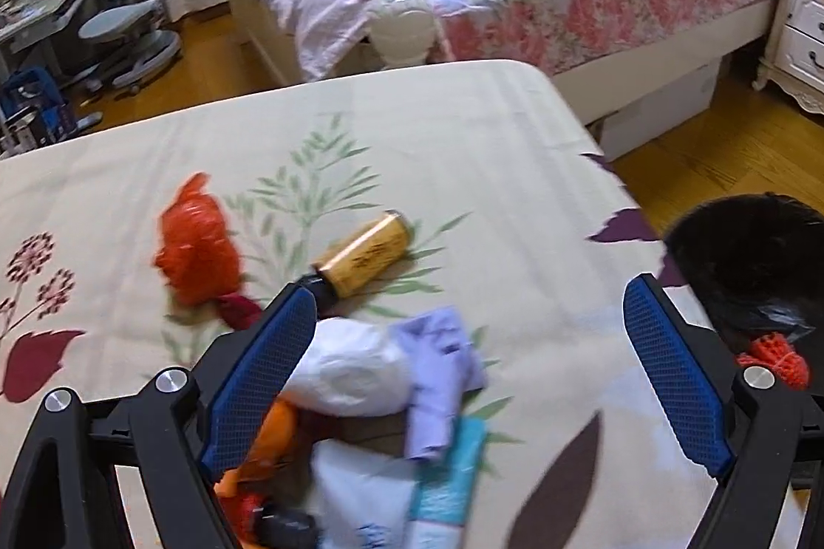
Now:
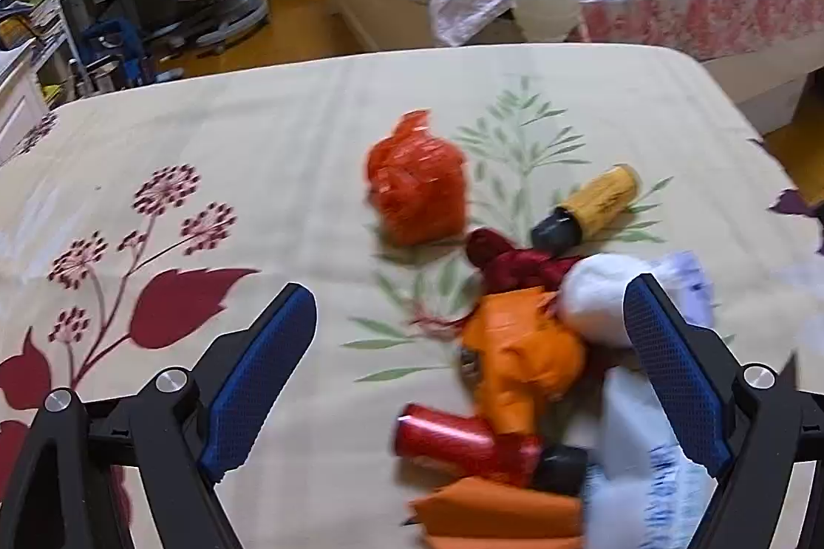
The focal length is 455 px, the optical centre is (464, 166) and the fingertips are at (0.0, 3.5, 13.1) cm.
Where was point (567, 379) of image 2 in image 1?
[273, 447]
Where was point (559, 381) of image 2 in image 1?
[264, 450]
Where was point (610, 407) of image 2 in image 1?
[320, 479]
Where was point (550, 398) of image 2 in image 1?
[260, 465]
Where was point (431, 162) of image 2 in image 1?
[188, 230]
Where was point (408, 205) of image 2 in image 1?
[174, 271]
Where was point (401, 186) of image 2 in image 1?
[168, 253]
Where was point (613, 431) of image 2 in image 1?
[325, 502]
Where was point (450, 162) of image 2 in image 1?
[206, 228]
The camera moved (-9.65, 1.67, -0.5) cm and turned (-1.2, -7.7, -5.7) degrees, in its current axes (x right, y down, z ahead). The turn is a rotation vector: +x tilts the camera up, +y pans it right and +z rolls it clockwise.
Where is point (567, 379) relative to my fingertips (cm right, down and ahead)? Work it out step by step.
Same point in image 1: (273, 447)
Lens distortion: too large to triangulate
Depth ≈ 14.3 cm
Right of the camera ≈ 3.6 cm
Down from the camera ≈ 7.4 cm
From the fingertips = (right, down, depth) - fingertips = (3.6, 7.4, 14.3) - (0.0, 3.5, 13.1) = (3.6, 3.9, 1.2) cm
Is that point where the fingertips would close? no
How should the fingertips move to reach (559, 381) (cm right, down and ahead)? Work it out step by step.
Same point in image 1: (264, 450)
Lens distortion: too large to triangulate
Depth ≈ 14.1 cm
Right of the camera ≈ 3.3 cm
Down from the camera ≈ 7.4 cm
From the fingertips = (right, down, depth) - fingertips = (3.3, 7.4, 14.1) - (0.0, 3.5, 13.1) = (3.3, 3.9, 1.0) cm
Is that point where the fingertips would close? no
